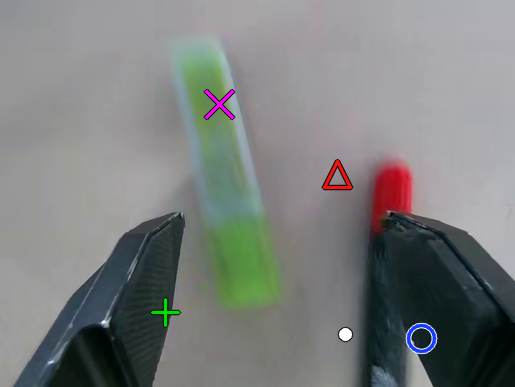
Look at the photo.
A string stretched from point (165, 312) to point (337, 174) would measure 97mm.
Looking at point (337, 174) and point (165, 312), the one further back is point (337, 174).
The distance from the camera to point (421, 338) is 74mm.
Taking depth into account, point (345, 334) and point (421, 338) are 65mm apart.
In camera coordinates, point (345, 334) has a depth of 133mm.
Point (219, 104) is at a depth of 139mm.
